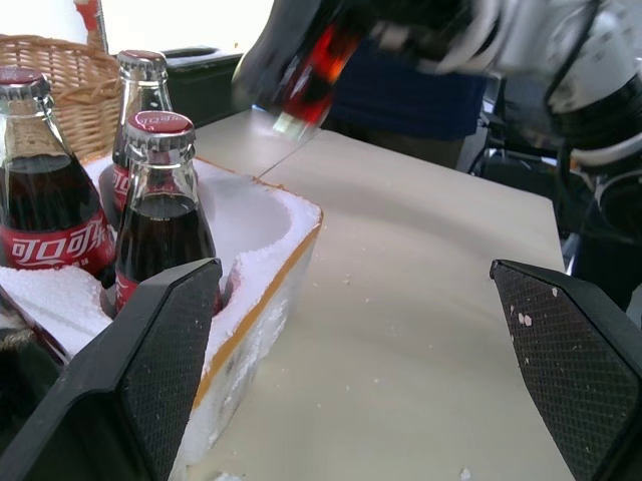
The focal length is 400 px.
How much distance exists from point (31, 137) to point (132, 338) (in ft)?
0.576

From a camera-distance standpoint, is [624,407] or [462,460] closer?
[624,407]

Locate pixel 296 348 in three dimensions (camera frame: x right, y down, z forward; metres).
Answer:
(-0.019, 0.082, 0.305)

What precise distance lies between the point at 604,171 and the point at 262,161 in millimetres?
412

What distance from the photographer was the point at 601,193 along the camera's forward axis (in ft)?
1.087

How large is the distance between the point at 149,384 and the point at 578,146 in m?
0.359

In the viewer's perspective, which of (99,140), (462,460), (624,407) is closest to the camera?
(624,407)

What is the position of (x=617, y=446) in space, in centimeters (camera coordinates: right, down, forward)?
(4.7, 3.2, 6.1)

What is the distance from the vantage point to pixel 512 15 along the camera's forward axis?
0.855 feet

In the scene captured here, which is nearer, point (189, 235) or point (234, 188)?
point (189, 235)

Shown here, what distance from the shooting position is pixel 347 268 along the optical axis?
39.4 centimetres

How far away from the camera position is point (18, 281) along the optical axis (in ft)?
0.644

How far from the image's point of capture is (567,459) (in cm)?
7.1

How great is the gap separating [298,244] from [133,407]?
0.198 m

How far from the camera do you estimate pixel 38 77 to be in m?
0.180

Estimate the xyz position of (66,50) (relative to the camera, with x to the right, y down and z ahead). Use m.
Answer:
(-0.317, -0.239, 0.486)

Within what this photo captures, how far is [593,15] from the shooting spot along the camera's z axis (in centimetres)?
26.0

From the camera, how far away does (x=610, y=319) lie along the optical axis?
6.7 centimetres

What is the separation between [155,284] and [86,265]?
0.547 feet

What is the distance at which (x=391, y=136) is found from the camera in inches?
31.41

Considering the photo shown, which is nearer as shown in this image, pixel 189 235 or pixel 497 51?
pixel 189 235

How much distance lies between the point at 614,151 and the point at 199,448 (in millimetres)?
358

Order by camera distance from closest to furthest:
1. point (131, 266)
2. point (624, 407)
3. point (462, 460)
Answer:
point (624, 407) → point (131, 266) → point (462, 460)
